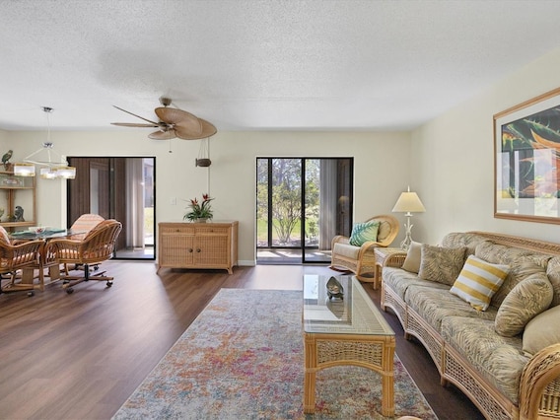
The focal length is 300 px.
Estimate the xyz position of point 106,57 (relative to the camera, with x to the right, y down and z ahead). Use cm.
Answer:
(-153, -135, 273)

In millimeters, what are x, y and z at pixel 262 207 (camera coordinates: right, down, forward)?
(-328, -47, 5885)

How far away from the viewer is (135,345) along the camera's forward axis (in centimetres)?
261

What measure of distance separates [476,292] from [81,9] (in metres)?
3.42

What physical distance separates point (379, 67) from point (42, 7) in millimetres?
2602

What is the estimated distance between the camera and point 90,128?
558 centimetres

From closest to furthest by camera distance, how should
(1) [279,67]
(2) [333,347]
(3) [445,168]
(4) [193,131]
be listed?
(2) [333,347], (1) [279,67], (4) [193,131], (3) [445,168]

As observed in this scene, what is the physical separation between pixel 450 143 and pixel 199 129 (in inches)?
130

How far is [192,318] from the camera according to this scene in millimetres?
3156

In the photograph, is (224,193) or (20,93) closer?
(20,93)

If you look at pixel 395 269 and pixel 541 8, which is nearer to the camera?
pixel 541 8

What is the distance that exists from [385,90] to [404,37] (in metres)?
1.13

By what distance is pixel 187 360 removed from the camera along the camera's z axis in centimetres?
232

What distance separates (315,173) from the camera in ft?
18.9

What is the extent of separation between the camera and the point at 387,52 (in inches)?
98.9

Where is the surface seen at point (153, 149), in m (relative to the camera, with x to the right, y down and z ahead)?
(-2.36, -1.13, 5.73)

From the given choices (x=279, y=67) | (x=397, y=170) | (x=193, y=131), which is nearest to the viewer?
(x=279, y=67)

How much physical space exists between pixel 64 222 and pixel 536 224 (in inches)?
282

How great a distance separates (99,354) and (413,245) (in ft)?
10.3

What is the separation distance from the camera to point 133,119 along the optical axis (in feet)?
16.0

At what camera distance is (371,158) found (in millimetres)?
5514

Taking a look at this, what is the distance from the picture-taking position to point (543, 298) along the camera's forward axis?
173 centimetres

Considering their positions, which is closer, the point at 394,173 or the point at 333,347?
the point at 333,347
